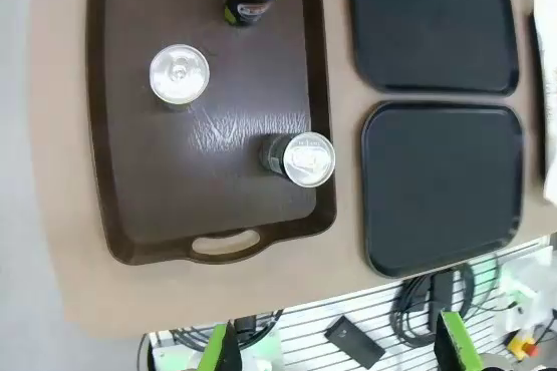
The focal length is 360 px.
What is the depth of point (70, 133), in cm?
35.0
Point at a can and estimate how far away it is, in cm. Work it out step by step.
Pixel: (304, 158)
Edge pixels: (297, 134), (297, 184)
Apparent size = 184 - 134 = 50 px
Physical size ~ 4.7 cm
Distance = focal length * physical size / apparent size = 360 * 4.7 / 50 = 33.8 cm
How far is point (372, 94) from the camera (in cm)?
47.8
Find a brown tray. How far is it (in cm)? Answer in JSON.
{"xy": [182, 178], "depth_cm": 41.1}
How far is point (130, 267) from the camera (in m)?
0.413
